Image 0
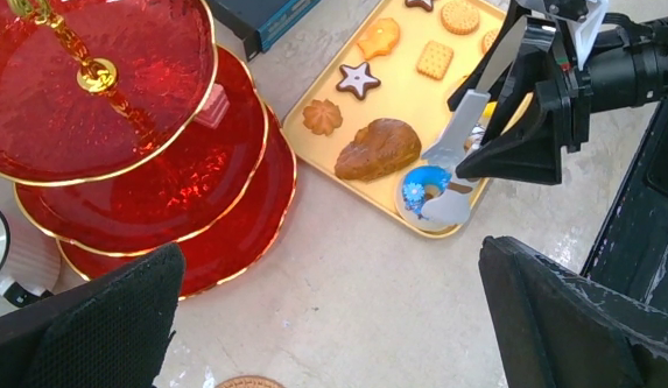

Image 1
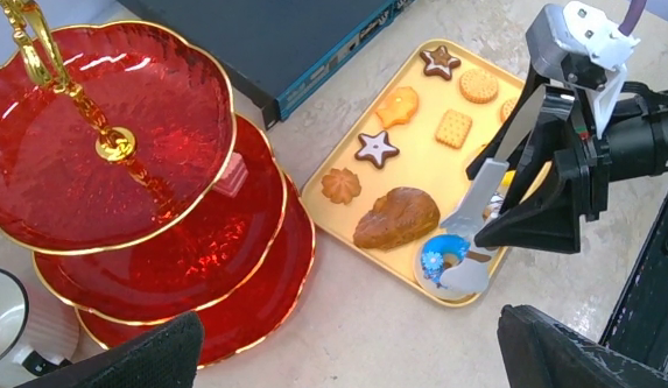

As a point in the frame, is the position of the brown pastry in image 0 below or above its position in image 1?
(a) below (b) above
(b) above
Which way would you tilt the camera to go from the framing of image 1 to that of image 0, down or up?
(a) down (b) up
(a) down
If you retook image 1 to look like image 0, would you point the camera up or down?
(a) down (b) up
(a) down
